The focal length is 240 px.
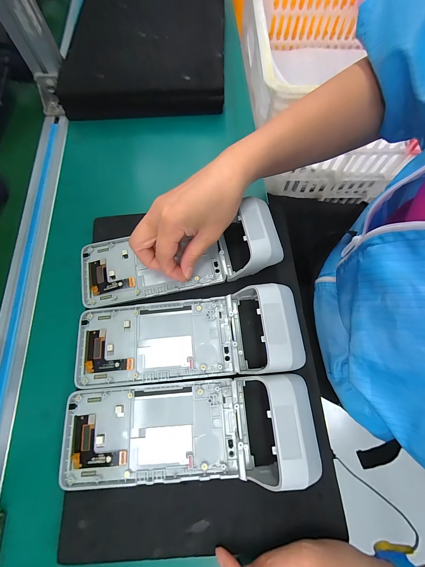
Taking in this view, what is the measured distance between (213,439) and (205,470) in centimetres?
2.5

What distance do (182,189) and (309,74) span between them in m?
0.703

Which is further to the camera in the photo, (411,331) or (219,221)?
(219,221)

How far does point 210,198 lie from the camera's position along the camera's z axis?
0.717 feet

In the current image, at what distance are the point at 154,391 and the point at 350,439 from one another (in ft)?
1.204

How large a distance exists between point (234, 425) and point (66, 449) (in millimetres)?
161

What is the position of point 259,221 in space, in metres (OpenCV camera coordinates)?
(0.049, -0.065, 0.254)

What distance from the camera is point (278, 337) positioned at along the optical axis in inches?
8.42

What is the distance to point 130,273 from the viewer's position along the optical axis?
0.941 feet

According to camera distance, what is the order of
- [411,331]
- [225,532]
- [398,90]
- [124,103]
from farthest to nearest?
[124,103] → [398,90] → [225,532] → [411,331]

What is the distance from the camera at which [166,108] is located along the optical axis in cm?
38.2

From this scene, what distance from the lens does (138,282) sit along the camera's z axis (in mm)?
282

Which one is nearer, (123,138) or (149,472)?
(149,472)

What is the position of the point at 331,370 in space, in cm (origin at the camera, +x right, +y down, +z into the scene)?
(17.7, 12.9, 36.0)

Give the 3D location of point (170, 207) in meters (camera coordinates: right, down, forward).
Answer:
(-0.038, -0.069, 0.220)

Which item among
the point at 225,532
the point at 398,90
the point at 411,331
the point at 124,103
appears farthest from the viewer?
the point at 124,103

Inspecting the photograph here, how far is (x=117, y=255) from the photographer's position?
29.5 centimetres

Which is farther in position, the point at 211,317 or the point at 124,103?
the point at 124,103

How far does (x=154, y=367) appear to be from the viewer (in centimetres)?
25.1

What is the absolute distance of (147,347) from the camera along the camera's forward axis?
0.259 metres

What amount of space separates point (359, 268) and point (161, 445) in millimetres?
248

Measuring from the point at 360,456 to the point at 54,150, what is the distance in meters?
0.684

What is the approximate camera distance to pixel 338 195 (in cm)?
52.6
